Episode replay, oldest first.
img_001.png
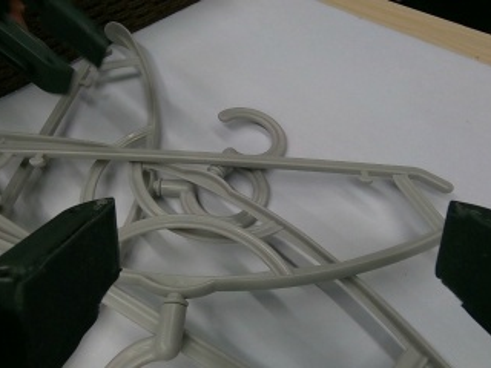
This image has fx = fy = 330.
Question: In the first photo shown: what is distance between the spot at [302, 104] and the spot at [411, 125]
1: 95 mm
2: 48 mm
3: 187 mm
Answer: 1

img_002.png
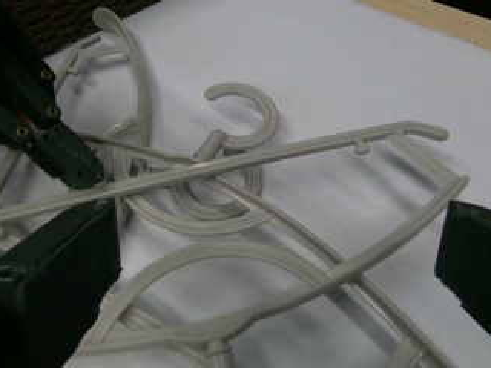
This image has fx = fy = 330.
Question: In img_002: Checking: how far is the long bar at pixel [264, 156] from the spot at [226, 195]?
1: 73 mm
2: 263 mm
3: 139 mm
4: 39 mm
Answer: 4

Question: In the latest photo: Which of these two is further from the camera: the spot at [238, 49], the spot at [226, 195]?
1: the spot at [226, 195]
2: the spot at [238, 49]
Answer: 2

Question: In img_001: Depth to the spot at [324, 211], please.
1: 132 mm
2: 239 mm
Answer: 2

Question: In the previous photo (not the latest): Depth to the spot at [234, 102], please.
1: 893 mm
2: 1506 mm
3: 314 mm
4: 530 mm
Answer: 3

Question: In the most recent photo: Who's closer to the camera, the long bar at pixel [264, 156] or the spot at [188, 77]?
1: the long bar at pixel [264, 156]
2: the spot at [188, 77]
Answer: 1

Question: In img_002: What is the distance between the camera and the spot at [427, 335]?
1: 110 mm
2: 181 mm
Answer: 2

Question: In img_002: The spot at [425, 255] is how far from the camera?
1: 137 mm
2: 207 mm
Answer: 2

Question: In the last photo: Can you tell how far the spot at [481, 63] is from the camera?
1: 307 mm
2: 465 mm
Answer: 1

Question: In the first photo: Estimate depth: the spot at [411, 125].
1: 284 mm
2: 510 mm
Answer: 1

